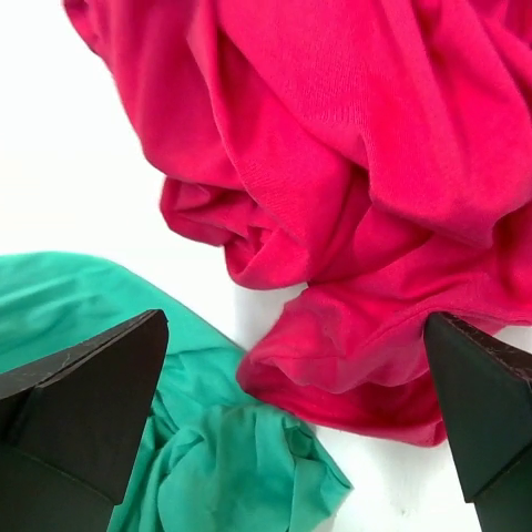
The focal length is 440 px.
Input: Is my hand over to the left of the red cloth near (x=392, y=154)? Reply YES or NO.
Output: YES
Input: in the picture, is the red cloth near (x=392, y=154) down or up relative to the green garment near (x=225, y=462)?
Output: up
Input: Is the end effector offset to the left relative to the green garment near (x=225, y=462)? Reply YES or NO.
Output: NO
Input: Toward the red cloth near (x=392, y=154): does the green garment near (x=225, y=462) go closer to the camera or farther from the camera?
Output: closer
